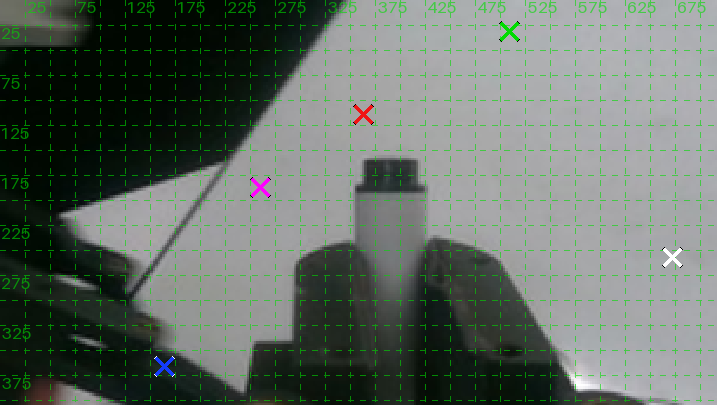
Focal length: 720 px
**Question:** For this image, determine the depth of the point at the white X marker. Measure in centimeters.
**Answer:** 22.5 centimeters

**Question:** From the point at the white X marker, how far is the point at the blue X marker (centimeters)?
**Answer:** 15.6 centimeters

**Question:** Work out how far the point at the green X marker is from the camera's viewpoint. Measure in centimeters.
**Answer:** 30.5 centimeters

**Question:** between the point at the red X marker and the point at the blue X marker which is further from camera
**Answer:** The point at the red X marker

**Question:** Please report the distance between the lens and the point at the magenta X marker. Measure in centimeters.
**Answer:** 33.5 centimeters

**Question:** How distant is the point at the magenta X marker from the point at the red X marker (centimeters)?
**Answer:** 5.8 centimeters

